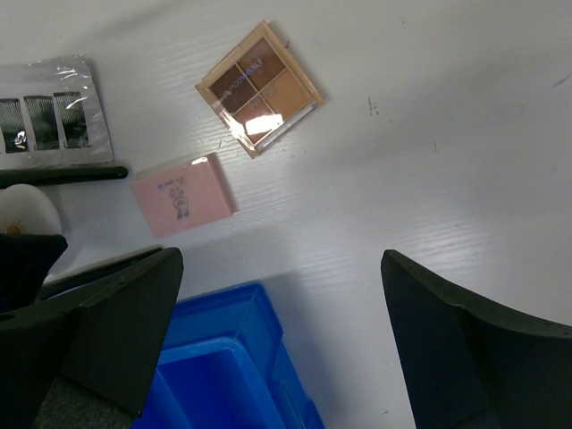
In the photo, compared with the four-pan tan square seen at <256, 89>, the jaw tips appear lower.
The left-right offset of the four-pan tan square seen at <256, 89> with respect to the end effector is 2.2 centimetres to the left.
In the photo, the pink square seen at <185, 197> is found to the left of the gripper.
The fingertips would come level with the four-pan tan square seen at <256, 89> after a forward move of 14.7 centimetres.
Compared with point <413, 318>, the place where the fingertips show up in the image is higher.
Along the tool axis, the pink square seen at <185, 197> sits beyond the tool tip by 10.8 centimetres.
